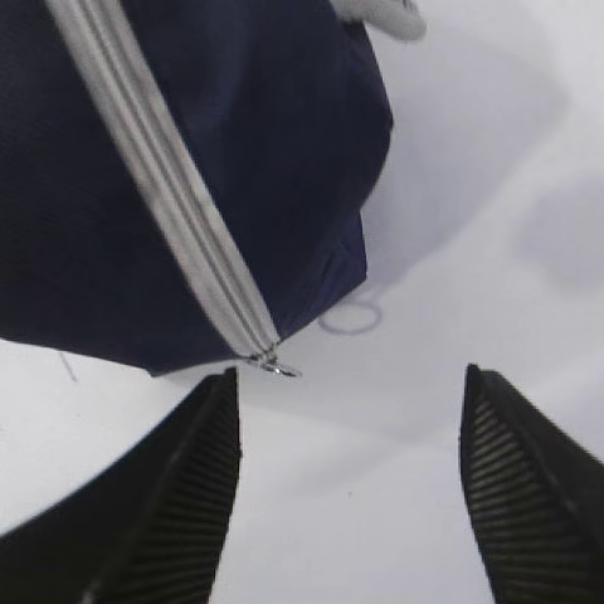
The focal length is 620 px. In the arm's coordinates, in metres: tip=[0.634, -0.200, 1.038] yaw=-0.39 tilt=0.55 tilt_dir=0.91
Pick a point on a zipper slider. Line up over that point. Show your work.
Zipper slider: pixel (272, 365)
Going straight down, the gripper lands at: (277, 366)
Offset right in the picture ≈ -0.002 m
Offset up in the picture ≈ 0.000 m
Picture right, in the arm's axes = (cos(yaw), sin(yaw)) = (cos(-0.39), sin(-0.39)) = (0.925, -0.380)
Picture up, in the arm's axes = (-sin(yaw), cos(yaw)) = (0.380, 0.925)
Move = offset right × picture right + offset up × picture up = -0.002 × (0.925, -0.380) + 0.000 × (0.380, 0.925) = (-0.002, 0.001) m
Target = tip + move = (0.634, -0.200) + (-0.002, 0.001) = (0.632, -0.199) m
Distance to move = √((-0.002)² + 0.001²) = 0.002 m
Lined up before the move (within 0.02 m)? 0.002 < 0.02, so yes
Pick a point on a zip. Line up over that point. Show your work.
Zip: pixel (96, 30)
Going straight down, the gripper lands at: (277, 366)
Offset right in the picture ≈ -0.051 m
Offset up in the picture ≈ 0.080 m
Picture right, in the arm's axes = (cos(yaw), sin(yaw)) = (cos(-0.39), sin(-0.39)) = (0.925, -0.380)
Picture up, in the arm's axes = (-sin(yaw), cos(yaw)) = (0.380, 0.925)
Move = offset right × picture right + offset up × picture up = -0.051 × (0.925, -0.380) + 0.080 × (0.380, 0.925) = (-0.017, 0.093) m
Target = tip + move = (0.634, -0.200) + (-0.017, 0.093) = (0.617, -0.107) m
Distance to move = √((-0.017)² + 0.093²) = 0.095 m
Lined up before the move (within 0.02 m)? 0.095 ≥ 0.02, so no
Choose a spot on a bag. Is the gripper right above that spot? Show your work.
Bag: pixel (166, 164)
Going straight down, the gripper lands at: (277, 366)
Offset right in the picture ≈ -0.037 m
Offset up in the picture ≈ 0.054 m
Picture right, in the arm's axes = (cos(yaw), sin(yaw)) = (cos(-0.39), sin(-0.39)) = (0.925, -0.380)
Picture up, in the arm's axes = (-sin(yaw), cos(yaw)) = (0.380, 0.925)
Move = offset right × picture right + offset up × picture up = -0.037 × (0.925, -0.380) + 0.054 × (0.380, 0.925) = (-0.014, 0.064) m
Target = tip + move = (0.634, -0.200) + (-0.014, 0.064) = (0.620, -0.136) m
Distance to move = √((-0.014)² + 0.064²) = 0.066 m
Lined up (within 0.02 m)? 0.066 ≥ 0.02, so no
